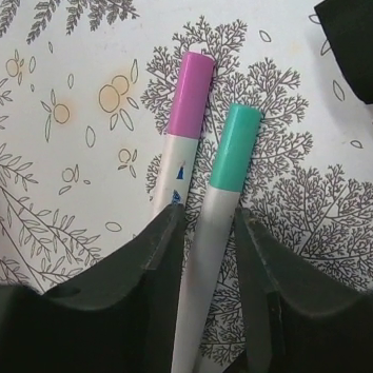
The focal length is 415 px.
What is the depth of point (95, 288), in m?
0.075
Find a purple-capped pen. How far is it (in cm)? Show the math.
Pixel: (191, 92)
Edges: (166, 132), (199, 139)
Size in pixels = √((199 - 166)² + (139 - 132)²) = 34 px
Physical size ≈ 1.2 cm
Distance from the camera = focal length × physical size / size in pixels = 415 × 1.2 / 34 = 14.6 cm
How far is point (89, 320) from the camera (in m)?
0.044
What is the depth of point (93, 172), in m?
0.173
